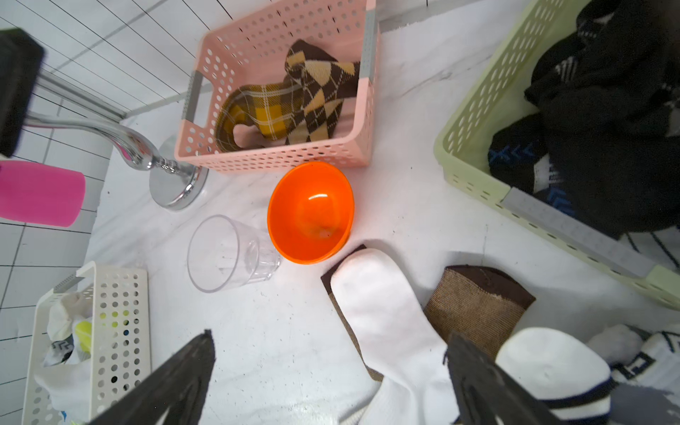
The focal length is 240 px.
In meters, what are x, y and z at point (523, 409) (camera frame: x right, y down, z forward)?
(0.050, 0.047, 0.061)

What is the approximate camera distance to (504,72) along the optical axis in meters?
0.22

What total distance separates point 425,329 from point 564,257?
5.47 inches

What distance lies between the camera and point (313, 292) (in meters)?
0.31

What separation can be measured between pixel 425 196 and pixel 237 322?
1.007 feet

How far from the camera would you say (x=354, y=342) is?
10.66 inches

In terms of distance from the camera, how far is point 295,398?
0.29 m

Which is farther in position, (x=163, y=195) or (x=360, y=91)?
(x=163, y=195)

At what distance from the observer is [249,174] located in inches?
15.84

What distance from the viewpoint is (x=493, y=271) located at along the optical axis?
0.23 meters

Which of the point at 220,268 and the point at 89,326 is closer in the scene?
the point at 220,268

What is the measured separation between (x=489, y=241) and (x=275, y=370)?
0.962 feet

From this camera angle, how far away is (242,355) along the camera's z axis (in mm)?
334

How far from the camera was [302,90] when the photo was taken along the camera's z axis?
0.32m

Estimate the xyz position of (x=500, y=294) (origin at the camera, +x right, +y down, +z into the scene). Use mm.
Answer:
(154, 69, 215)

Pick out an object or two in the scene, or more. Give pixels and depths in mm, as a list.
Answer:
- white sock (382, 305): 262 mm

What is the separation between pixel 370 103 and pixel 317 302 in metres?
0.23

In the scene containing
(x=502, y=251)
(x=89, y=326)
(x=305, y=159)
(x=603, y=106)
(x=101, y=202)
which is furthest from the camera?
(x=101, y=202)
